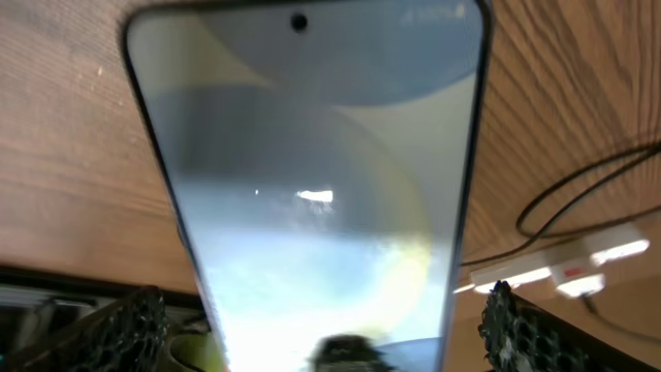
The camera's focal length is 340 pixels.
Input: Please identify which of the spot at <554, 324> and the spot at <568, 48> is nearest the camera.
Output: the spot at <554, 324>
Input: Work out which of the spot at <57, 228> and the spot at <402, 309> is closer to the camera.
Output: the spot at <402, 309>
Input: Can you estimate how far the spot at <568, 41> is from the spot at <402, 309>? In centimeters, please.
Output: about 16.4 cm
